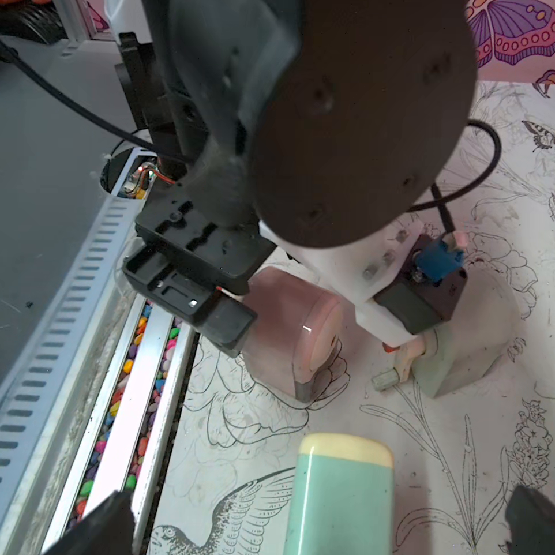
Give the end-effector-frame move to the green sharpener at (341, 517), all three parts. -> Right by 0.8 cm, then down by 9.0 cm, then forward by 6.4 cm.
